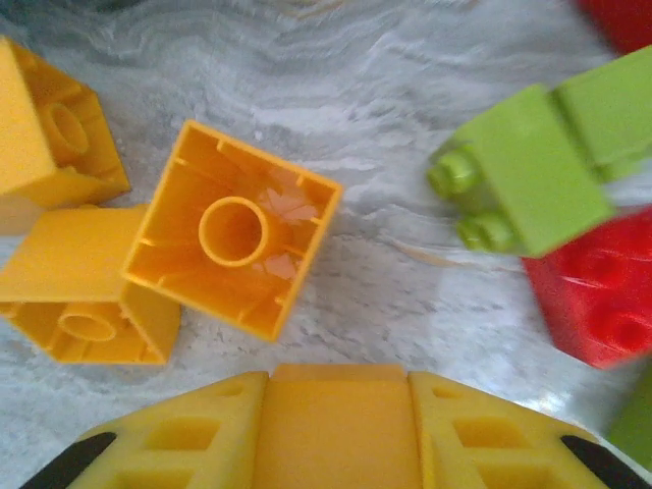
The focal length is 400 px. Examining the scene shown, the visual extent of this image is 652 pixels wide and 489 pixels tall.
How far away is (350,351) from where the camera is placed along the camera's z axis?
0.12m

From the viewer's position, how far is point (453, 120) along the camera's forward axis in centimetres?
11.3

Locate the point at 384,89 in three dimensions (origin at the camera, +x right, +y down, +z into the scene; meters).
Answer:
(0.015, -0.045, 0.114)

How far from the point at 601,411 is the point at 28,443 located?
0.549 feet

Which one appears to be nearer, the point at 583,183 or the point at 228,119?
the point at 583,183

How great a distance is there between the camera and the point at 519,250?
8.7cm

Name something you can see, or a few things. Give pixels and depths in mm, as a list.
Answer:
- held brick (331, 433): 76 mm
- blurred red brick (596, 295): 92 mm
- lime brick (530, 173): 82 mm

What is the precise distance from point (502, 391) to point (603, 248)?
4.9 cm

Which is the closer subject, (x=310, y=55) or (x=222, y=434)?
(x=222, y=434)

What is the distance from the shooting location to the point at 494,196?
8.4 centimetres

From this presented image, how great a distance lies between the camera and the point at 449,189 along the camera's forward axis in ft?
0.33

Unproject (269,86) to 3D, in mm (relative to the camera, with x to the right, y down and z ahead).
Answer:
(-18, -46, 115)

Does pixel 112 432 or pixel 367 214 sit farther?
pixel 367 214

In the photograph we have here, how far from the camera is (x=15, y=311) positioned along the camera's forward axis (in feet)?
0.30

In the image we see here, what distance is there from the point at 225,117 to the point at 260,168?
0.146 feet

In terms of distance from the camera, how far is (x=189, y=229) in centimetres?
8.3

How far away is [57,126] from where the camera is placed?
99 mm
